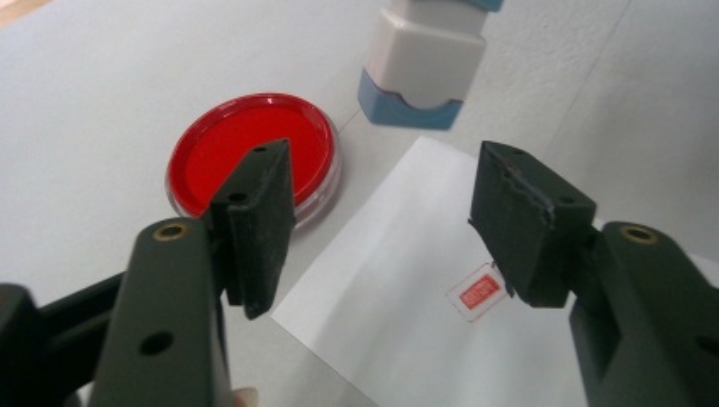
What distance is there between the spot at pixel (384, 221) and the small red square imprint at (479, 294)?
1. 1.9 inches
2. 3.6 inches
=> 1
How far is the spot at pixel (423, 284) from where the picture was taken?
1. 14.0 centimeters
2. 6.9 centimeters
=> 1
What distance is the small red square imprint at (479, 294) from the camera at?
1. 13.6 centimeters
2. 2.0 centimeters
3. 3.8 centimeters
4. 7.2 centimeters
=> 1
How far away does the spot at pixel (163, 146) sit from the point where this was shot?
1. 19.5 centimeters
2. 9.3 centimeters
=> 1
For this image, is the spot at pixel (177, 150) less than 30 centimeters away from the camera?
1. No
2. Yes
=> 2
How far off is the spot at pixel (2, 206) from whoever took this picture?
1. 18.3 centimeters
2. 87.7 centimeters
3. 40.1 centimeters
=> 1
